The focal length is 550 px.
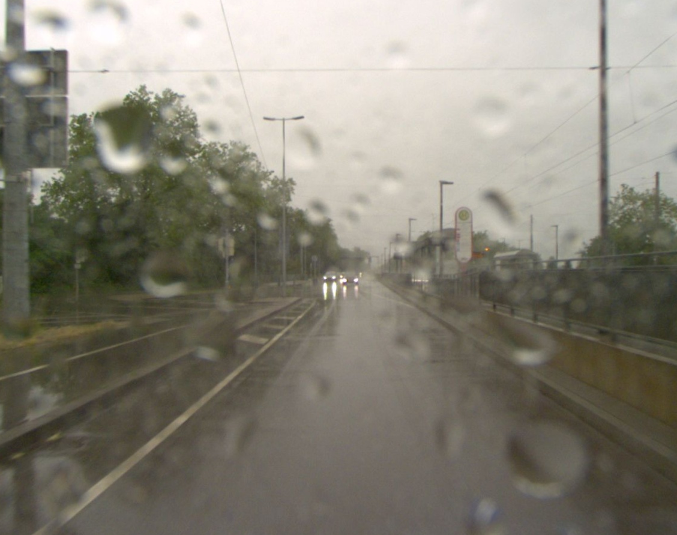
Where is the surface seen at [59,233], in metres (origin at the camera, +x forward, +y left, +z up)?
(36.85, 19.18, 2.28)

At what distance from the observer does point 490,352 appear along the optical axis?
377 inches

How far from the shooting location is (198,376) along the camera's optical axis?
9.01 m

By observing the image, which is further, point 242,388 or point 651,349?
point 242,388

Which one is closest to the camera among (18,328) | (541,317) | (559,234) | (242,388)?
(242,388)

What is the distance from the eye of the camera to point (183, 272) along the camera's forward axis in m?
49.4

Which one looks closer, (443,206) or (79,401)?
(79,401)

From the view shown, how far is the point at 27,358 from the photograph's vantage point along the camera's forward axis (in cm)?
1139

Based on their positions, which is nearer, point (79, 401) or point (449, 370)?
point (79, 401)

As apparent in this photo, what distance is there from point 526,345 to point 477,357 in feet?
4.05

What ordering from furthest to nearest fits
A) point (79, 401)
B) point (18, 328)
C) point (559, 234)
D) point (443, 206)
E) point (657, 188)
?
point (657, 188) → point (559, 234) → point (443, 206) → point (18, 328) → point (79, 401)

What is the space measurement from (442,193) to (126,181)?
25236mm

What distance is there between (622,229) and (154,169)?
47854mm

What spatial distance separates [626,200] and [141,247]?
163 feet

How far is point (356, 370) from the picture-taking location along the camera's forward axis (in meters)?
8.82

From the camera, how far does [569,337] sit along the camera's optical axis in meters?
7.33

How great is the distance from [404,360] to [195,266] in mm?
44194

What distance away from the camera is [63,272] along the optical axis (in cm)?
3631

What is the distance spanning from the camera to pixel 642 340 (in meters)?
5.51

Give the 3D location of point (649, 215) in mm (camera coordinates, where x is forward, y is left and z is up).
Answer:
(57896, -32218, 5271)

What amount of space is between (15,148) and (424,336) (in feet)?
32.8

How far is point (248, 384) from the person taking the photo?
8.37 m

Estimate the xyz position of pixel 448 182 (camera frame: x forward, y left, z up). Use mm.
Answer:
(21764, -4295, 3306)
